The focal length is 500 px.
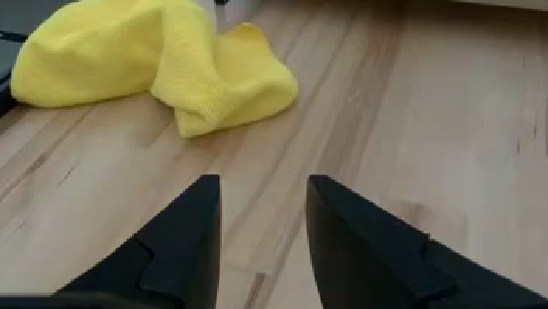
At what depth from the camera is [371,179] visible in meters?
0.32

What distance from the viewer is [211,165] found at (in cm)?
32.9

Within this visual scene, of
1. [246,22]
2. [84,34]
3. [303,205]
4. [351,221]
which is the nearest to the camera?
[351,221]

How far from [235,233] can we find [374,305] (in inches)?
8.53

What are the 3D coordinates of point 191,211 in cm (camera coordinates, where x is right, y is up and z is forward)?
(-1.4, -1.0, 8.5)

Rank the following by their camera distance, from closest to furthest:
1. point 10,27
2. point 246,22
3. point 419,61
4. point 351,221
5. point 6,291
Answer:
point 351,221, point 6,291, point 419,61, point 246,22, point 10,27

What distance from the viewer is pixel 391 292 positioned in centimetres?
6.9

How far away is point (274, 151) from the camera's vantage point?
0.34 meters

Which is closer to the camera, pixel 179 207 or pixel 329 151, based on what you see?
pixel 179 207

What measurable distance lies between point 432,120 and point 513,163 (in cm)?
5.8

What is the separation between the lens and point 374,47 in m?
0.43

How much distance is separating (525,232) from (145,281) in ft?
0.89

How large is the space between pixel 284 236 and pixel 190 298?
223 millimetres

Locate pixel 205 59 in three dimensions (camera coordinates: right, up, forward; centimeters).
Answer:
(-4.5, 6.2, 32.4)

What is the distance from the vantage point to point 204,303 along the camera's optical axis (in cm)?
7.8

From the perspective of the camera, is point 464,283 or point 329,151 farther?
point 329,151

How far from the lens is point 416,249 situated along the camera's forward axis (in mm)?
74

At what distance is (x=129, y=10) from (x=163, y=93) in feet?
0.28

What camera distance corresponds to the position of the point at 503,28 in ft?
1.48

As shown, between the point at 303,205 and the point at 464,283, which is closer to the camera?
the point at 464,283

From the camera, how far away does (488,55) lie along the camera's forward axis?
1.374 feet

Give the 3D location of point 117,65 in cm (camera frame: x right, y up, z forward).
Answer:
(-12.0, 6.8, 37.2)

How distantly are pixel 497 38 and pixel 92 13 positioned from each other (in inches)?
13.38
